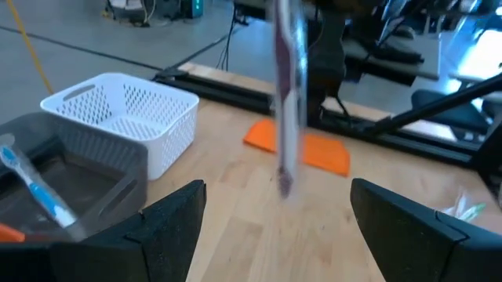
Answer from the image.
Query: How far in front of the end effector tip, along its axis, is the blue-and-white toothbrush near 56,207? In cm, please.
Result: 15.5cm more.
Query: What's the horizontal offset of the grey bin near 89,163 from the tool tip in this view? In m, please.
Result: Close to 0.261m to the left.
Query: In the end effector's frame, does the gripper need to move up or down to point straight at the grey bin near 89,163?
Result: Shift down.
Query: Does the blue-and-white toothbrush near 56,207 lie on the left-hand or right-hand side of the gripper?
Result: I'd say left.
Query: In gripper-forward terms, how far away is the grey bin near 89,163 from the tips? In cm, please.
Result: Estimated 25.4cm.
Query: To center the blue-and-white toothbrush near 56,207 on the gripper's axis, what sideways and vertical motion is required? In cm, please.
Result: You'd move 24.2cm to the left and 11.7cm down.
